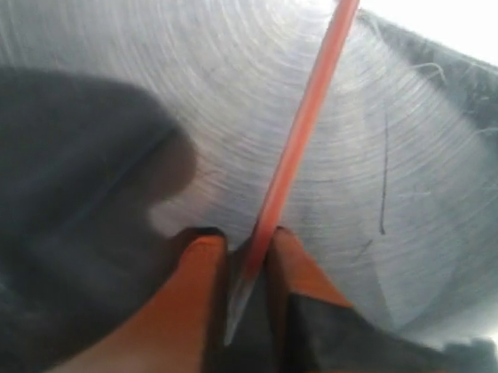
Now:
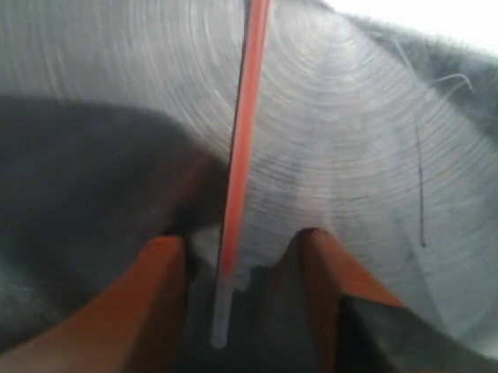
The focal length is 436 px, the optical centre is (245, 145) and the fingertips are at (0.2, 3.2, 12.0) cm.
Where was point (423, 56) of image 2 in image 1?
[400, 41]
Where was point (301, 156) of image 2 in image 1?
[268, 135]
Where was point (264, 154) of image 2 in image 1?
[230, 129]
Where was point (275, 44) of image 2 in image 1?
[249, 12]
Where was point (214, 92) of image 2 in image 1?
[181, 60]
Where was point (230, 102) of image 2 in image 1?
[198, 72]
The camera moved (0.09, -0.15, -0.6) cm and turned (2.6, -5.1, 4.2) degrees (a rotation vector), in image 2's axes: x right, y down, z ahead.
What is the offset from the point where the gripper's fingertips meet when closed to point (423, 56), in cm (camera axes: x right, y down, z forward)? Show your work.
In image 1: (400, 41)
Lens distortion: small
Without the rotation = (400, 41) rotated by (-2.6, 5.1, -4.2) degrees = (436, 46)
Shift in x = 436 - 423 = 13 px
Pixels from centre = 436 - 245 = 191 px
Depth = (focal length * move right - pixels from centre * move ahead) / shift = (436 * 0.09 - 191 * (-0.6)) / 13 = (39.24 - (-114.6)) / 13 = 153.84 / 13 = 11.8 cm
Right of the camera = (x - centre x) * depth / focal length = (423 - 245) * 11.8 / 436 = 4.8 cm
Down from the camera = (y - centre y) * depth / focal length = (56 - 145) * 11.8 / 436 = -2.4 cm
Offset = (right, down, depth) - fingertips = (4.8, -2.4, 11.8) - (0.2, 3.2, 12.0) = (4.6, -5.6, -0.2) cm
Is that point where the fingertips would close? no
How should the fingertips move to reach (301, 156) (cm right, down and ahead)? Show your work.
In image 1: (268, 135)
Lens distortion: small
Without the rotation = (268, 135) rotated by (-2.6, 5.1, -4.2) degrees = (307, 152)
Shift in x = 307 - 301 = 6 px, too small to triangulate
Depth ~ 11.9 cm
Right of the camera = (x - centre x) * depth / focal length = (301 - 245) * 11.9 / 436 = 1.5 cm
Down from the camera = (y - centre y) * depth / focal length = (156 - 145) * 11.9 / 436 = 0.3 cm
Offset = (right, down, depth) - fingertips = (1.5, 0.3, 11.9) - (0.2, 3.2, 12.0) = (1.3, -2.9, -0.1) cm
Is that point where the fingertips would close? no
